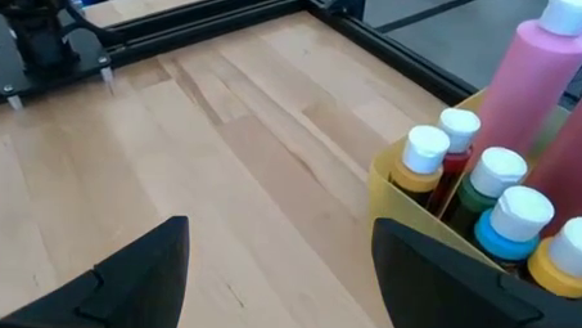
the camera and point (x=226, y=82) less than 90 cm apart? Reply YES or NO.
YES

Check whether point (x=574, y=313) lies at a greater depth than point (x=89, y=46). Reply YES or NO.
NO

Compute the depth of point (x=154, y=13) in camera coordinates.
56.2 cm

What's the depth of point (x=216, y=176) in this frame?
39.0 cm

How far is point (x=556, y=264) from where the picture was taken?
25.3 cm

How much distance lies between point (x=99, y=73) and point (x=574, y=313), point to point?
52.6 cm

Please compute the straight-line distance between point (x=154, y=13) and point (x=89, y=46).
11.6 cm

